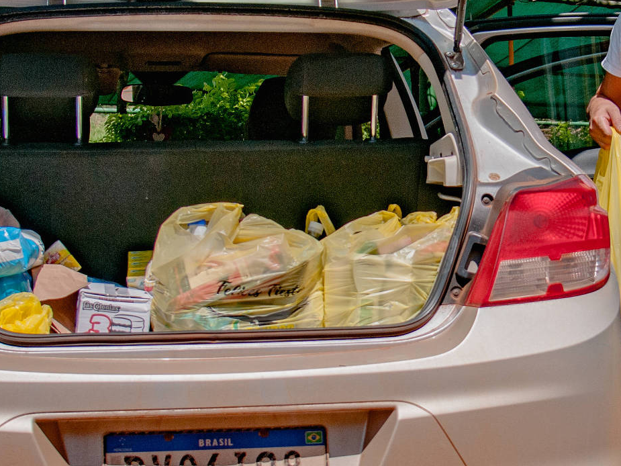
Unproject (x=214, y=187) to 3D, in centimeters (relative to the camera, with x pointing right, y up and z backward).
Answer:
(-27, 13, -335)

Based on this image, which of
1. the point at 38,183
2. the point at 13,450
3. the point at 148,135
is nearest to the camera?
the point at 13,450

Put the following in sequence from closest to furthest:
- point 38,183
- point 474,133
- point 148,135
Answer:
1. point 474,133
2. point 38,183
3. point 148,135

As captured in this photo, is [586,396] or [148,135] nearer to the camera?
[586,396]

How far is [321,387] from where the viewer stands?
2.24m

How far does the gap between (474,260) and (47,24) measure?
4.21ft

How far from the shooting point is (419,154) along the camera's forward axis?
3.45m

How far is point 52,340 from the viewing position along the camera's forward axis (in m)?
2.30

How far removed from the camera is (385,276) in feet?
8.70

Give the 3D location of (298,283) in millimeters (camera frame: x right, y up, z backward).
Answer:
(-24, -115, -2720)

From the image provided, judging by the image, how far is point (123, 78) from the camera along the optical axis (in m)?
4.48

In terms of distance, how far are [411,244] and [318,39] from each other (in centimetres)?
166

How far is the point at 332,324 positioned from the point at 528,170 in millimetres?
573

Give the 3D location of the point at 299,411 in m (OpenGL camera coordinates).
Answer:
(-0.02, -0.34, -2.25)

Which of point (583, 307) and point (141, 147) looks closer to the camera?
point (583, 307)

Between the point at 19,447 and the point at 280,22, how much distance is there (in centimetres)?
135

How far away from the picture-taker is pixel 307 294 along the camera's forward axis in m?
2.75

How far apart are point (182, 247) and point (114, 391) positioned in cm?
59

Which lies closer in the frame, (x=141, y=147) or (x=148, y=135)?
(x=141, y=147)

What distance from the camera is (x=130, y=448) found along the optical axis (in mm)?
2273

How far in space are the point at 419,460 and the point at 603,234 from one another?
0.64 metres

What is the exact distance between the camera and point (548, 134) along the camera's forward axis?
16.2ft

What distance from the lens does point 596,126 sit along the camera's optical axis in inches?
124
